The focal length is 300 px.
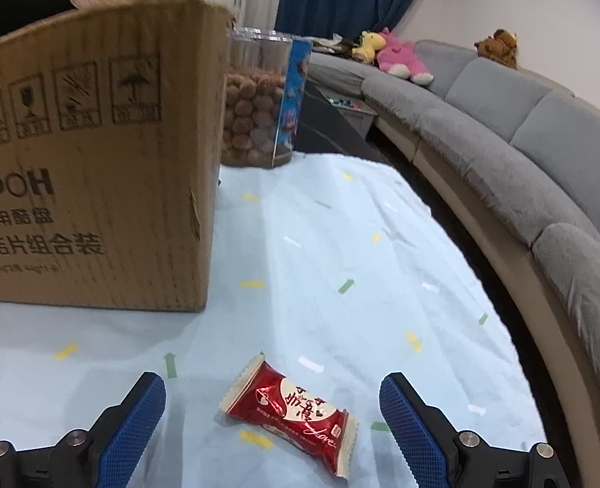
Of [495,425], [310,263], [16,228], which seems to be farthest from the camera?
[310,263]

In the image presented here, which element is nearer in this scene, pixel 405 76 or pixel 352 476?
pixel 352 476

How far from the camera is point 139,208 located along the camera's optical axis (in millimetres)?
106

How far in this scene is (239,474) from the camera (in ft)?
0.320

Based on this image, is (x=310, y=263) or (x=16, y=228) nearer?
(x=16, y=228)

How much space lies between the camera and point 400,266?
0.223 metres

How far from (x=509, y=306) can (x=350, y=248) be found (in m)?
0.845

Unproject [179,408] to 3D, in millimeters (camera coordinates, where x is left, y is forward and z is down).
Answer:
(54, 115, 74)

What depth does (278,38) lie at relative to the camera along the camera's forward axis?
22.6 cm

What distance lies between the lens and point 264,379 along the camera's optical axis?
0.398 ft

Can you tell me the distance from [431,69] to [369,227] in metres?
2.240

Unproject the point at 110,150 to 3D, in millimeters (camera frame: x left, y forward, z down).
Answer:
(64, 88, -35)

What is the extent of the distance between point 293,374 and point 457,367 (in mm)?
105

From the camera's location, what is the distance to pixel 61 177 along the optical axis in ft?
0.288

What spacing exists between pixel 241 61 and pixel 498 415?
1.102 ft

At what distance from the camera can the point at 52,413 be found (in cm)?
9.2

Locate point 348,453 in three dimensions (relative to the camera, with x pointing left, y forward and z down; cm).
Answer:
(-2.3, 10.8, 9.0)

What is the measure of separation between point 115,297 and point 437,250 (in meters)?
0.248

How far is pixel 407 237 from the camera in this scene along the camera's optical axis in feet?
0.833

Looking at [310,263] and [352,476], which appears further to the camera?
[310,263]

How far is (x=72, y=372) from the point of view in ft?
0.365

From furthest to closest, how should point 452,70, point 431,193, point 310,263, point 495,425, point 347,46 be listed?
1. point 347,46
2. point 452,70
3. point 431,193
4. point 310,263
5. point 495,425
